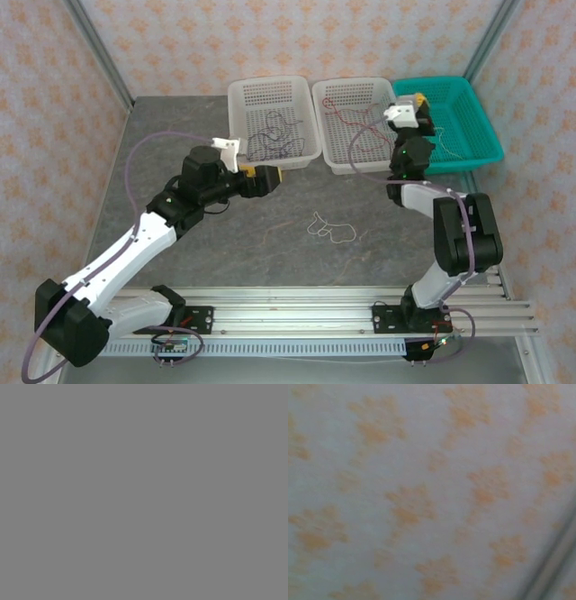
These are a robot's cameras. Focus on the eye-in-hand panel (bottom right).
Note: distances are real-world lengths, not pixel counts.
point (503, 414) distance from point (326, 500) = 0.209 m
viewer distance to point (332, 434) = 0.367 m
point (303, 420) depth estimate = 0.357 m
point (382, 451) camera range = 0.383 m
point (326, 500) camera depth = 0.381 m
point (508, 477) camera range = 0.429 m
measured depth of point (500, 586) = 0.467 m
distance camera to point (503, 414) = 0.408 m
